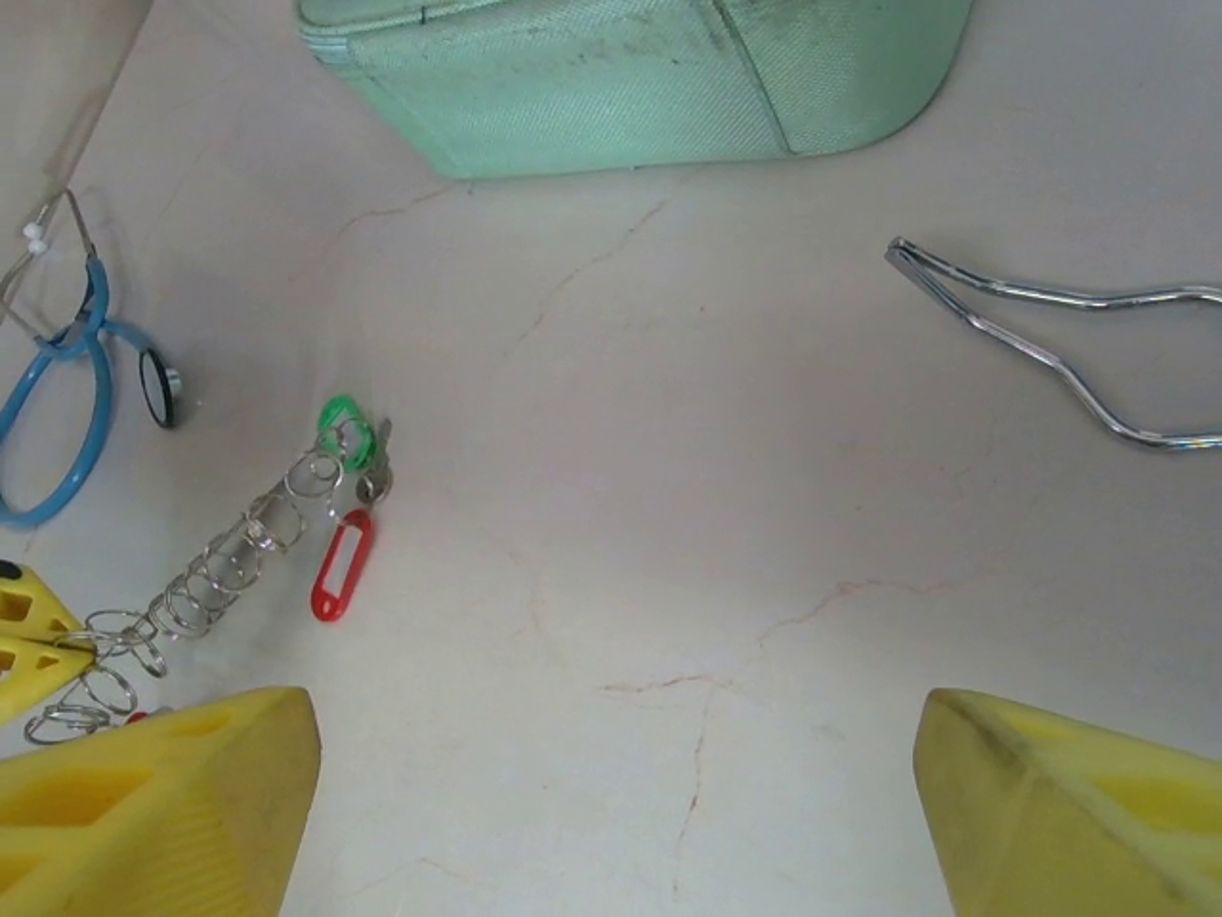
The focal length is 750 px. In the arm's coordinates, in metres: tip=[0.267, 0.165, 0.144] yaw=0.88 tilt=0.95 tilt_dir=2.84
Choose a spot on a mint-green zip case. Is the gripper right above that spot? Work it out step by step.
Mint-green zip case: pixel (503, 86)
Where the gripper would land: (848, 747)
Error right in the image ≈ -0.086 m
Error up in the image ≈ 0.227 m
Image right, in the arm's axes = (cos(yaw), sin(yaw)) = (cos(0.88), sin(0.88)) = (0.637, 0.771)
Image up, in the arm's axes = (-sin(yaw), cos(yaw)) = (-0.771, 0.637)
Move = error right × image right + error up × image up = -0.086 × (0.637, 0.771) + 0.227 × (-0.771, 0.637) = (-0.230, 0.078) m
Goal = tip + move = (0.267, 0.165) + (-0.230, 0.078) = (0.037, 0.243) m
Length of the move = √((-0.230)² + 0.078²) = 0.243 m
Lined up (within 0.02 m)? 0.243 ≥ 0.02, so no
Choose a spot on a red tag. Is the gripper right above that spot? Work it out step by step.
Red tag: pixel (346, 558)
Where the gripper would land: (848, 747)
Error right in the image ≈ -0.195 m
Error up in the image ≈ 0.075 m
Image right, in the arm's axes = (cos(yaw), sin(yaw)) = (cos(0.88), sin(0.88)) = (0.637, 0.771)
Image up, in the arm's axes = (-sin(yaw), cos(yaw)) = (-0.771, 0.637)
Move = error right × image right + error up × image up = -0.195 × (0.637, 0.771) + 0.075 × (-0.771, 0.637) = (-0.182, -0.103) m
Goal = tip + move = (0.267, 0.165) + (-0.182, -0.103) = (0.085, 0.062) m
Length of the move = √((-0.182)² + (-0.103)²) = 0.209 m
Lined up (within 0.02 m)? 0.209 ≥ 0.02, so no
